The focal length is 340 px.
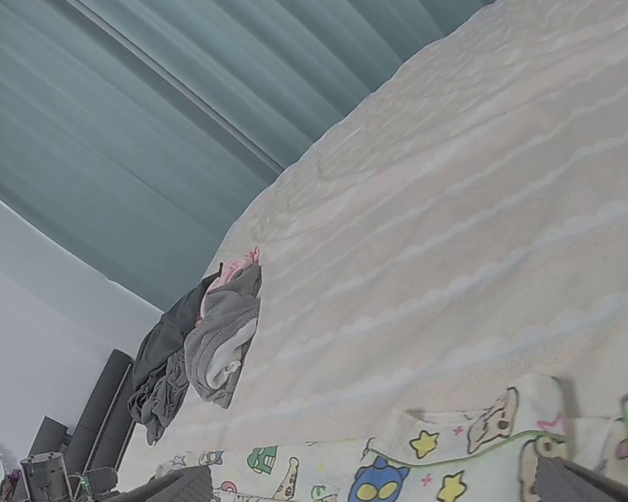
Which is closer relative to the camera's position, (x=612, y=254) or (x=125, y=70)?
(x=612, y=254)

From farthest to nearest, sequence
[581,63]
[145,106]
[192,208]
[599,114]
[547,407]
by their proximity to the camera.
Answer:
1. [192,208]
2. [145,106]
3. [581,63]
4. [599,114]
5. [547,407]

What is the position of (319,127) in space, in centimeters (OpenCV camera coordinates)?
(2.0, -58.2, 160.5)

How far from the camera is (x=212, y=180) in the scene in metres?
1.857

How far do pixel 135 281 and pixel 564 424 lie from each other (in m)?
2.745

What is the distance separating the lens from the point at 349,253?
0.493 m

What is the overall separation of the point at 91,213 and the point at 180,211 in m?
0.665

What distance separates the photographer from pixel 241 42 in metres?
1.403

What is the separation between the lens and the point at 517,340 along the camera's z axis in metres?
0.207

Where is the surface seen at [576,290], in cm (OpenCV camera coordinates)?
(17.8, 2.2, 19.1)

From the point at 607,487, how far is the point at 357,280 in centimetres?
38.3

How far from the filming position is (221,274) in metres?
0.910

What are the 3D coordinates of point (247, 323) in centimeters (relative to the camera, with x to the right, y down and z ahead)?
(-12.3, 12.9, 61.0)

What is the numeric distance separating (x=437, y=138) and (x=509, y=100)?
0.418 feet

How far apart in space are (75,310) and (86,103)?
1422 mm

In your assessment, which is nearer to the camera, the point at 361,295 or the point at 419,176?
the point at 361,295

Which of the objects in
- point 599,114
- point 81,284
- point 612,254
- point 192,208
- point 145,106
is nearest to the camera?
point 612,254

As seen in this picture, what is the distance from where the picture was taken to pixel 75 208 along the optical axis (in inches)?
81.95

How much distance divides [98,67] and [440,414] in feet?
6.663

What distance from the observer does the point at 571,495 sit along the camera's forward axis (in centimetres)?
5.5

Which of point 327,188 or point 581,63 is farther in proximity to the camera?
point 327,188

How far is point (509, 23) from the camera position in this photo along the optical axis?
0.625 m

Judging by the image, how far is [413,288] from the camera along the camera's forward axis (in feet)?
1.099
